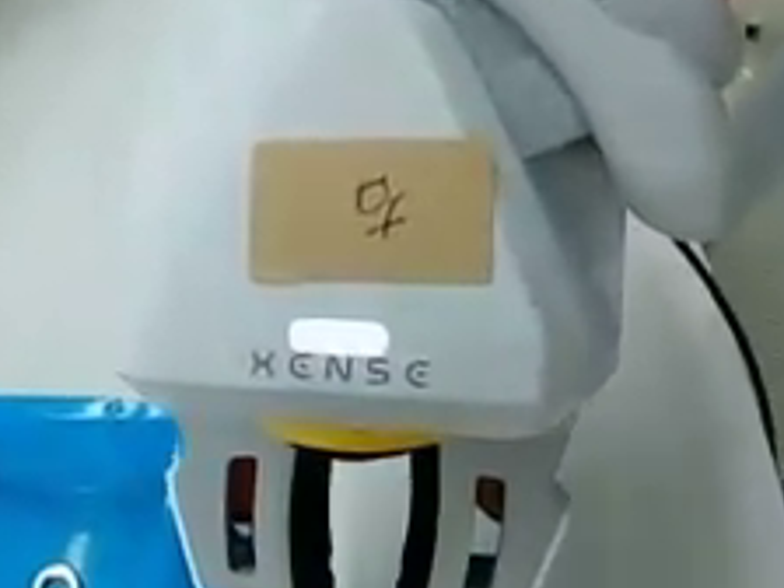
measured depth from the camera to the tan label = 7.7 cm.
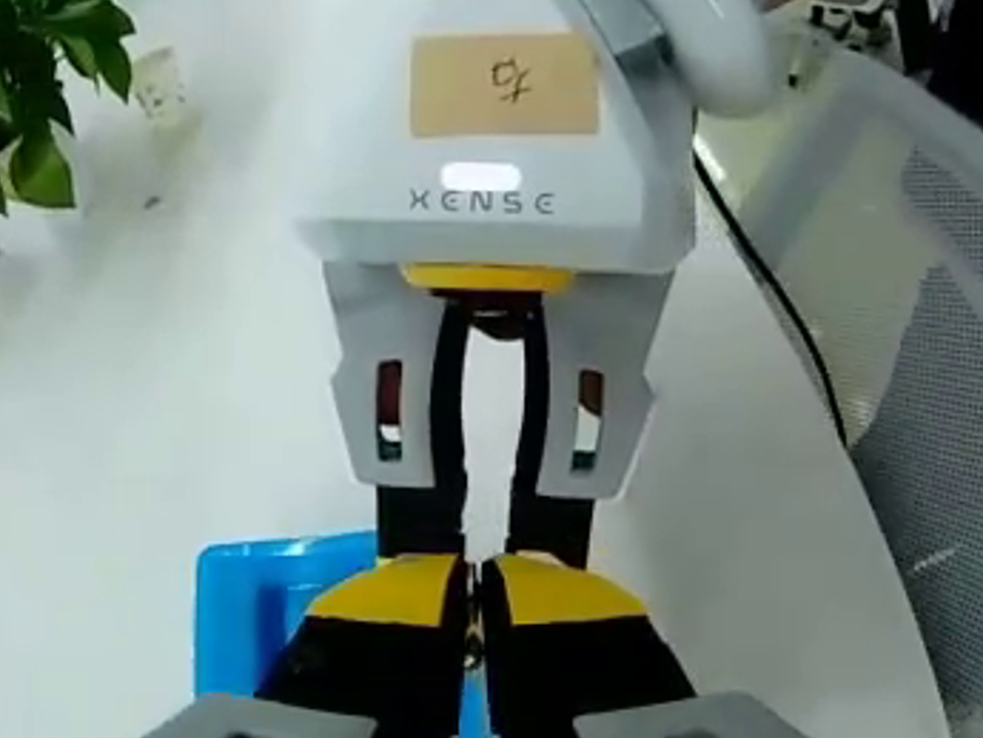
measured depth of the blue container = 26.8 cm.
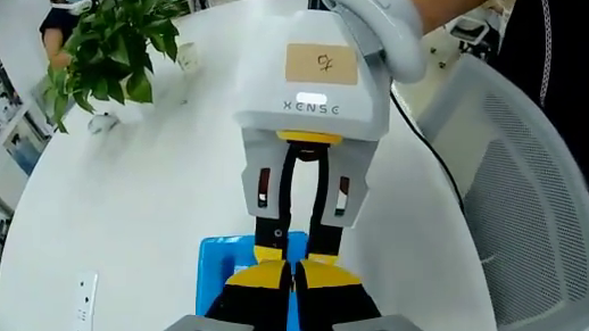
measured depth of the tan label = 8.3 cm.
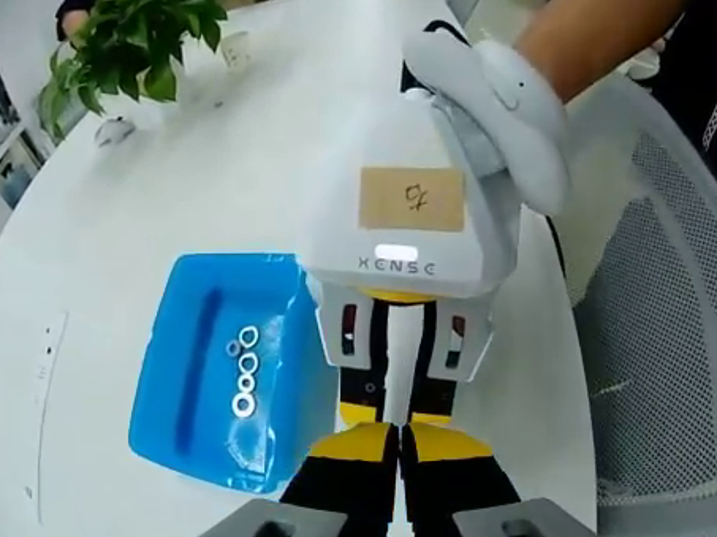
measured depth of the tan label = 7.9 cm.
